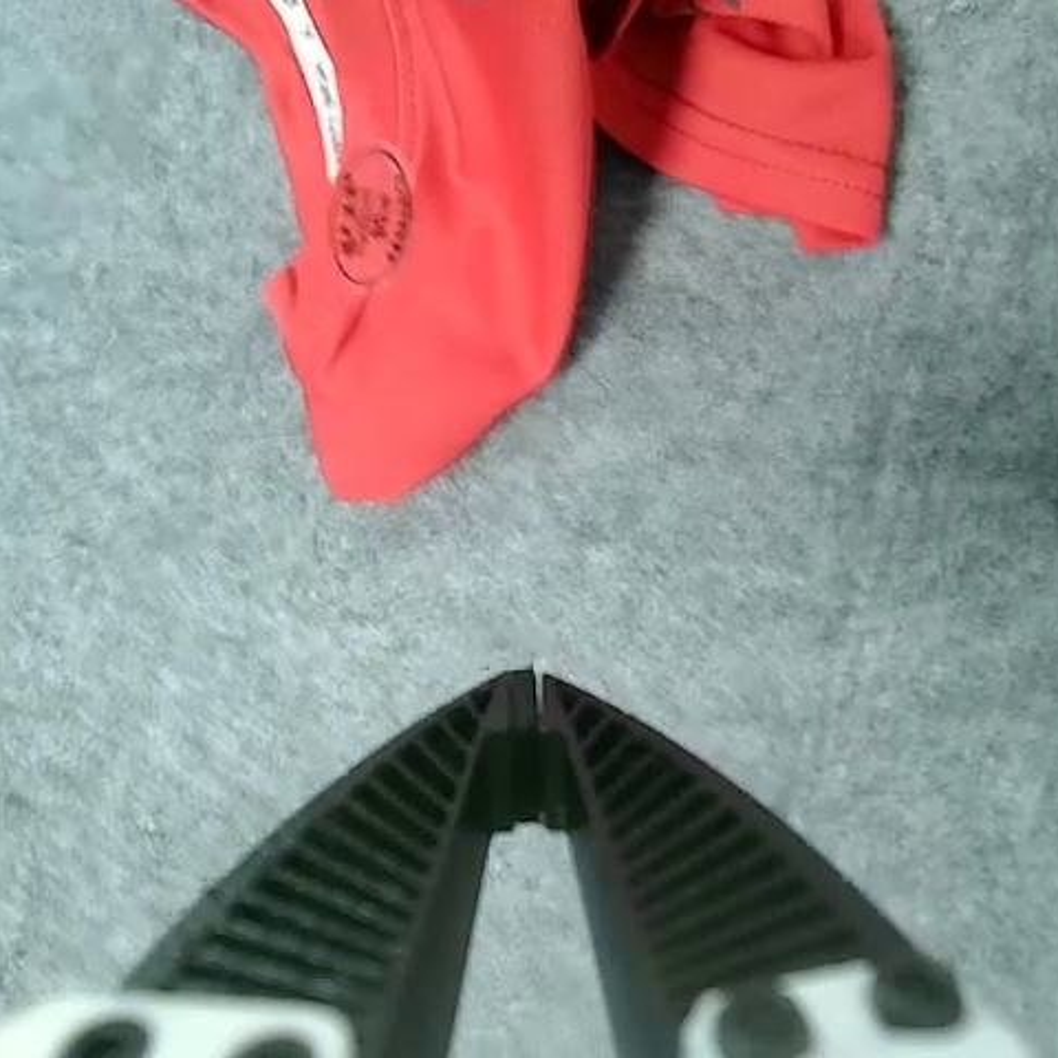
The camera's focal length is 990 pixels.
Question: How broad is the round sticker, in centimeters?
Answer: 2.1

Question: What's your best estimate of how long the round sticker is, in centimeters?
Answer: 3.3

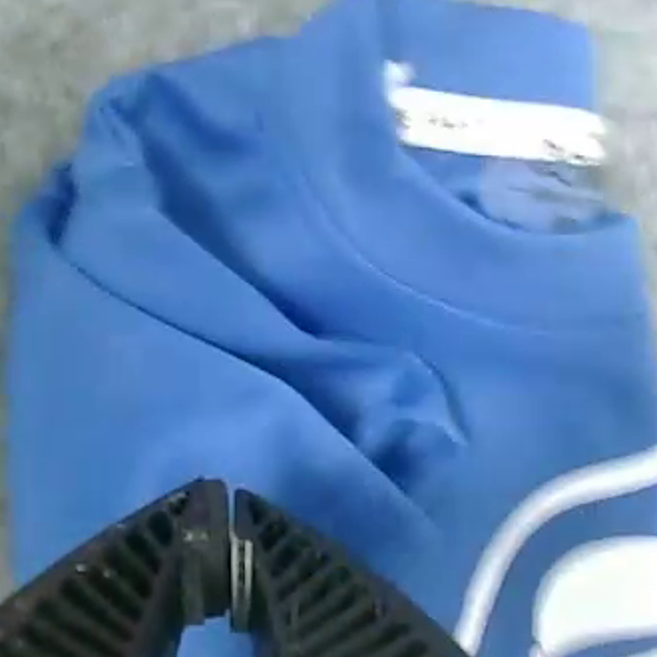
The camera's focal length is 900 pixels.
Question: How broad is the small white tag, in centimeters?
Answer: 1.0

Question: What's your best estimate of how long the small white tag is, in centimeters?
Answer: 4.1

